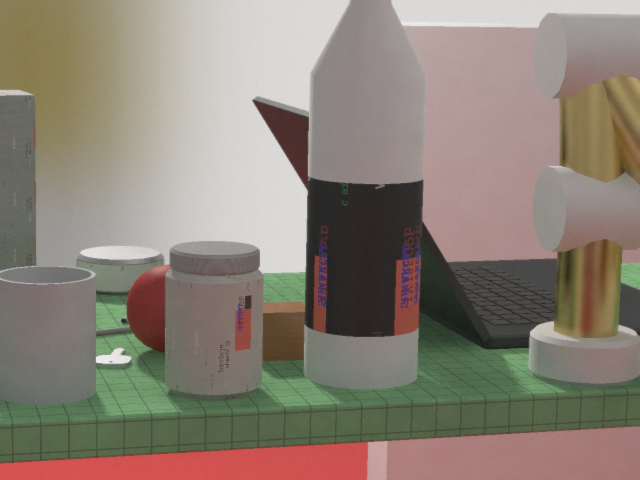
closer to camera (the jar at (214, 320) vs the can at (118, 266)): the jar
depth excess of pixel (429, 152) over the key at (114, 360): 2.0m
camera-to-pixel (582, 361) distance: 1.2m
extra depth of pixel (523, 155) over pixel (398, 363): 2.2m
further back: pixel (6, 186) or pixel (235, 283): pixel (6, 186)
